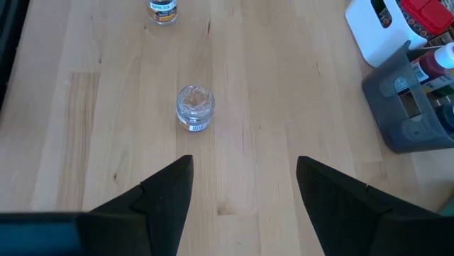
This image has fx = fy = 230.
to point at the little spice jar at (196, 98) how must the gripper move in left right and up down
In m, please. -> left: 0.041, then up: 0.000
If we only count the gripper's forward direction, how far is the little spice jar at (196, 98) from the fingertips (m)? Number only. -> 0.134
